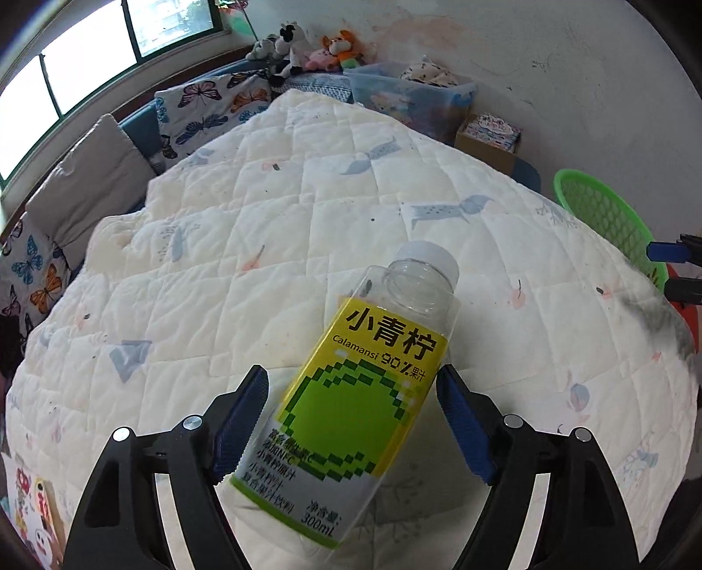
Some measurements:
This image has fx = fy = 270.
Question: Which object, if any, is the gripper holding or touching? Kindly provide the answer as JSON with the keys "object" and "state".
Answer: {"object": "clear bottle with a yellow and green label", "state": "positioned between the two fingers; firmness of grip cannot be confirmed"}

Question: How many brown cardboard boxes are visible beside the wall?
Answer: One

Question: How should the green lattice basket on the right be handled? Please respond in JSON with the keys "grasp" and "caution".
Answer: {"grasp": "Hold it by the rim", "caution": "Apply moderate force, as the thin lattice sides may flex"}

Question: In terms of distance from the camera, by what margin does the spot at pixel <239, 356> exceed the spot at pixel <430, 521>?
Answer: 56 mm

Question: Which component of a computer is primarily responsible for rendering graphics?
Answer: The graphics processing unit (GPU)

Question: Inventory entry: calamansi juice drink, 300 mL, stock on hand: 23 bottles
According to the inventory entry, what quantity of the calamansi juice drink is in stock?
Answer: 23 bottles

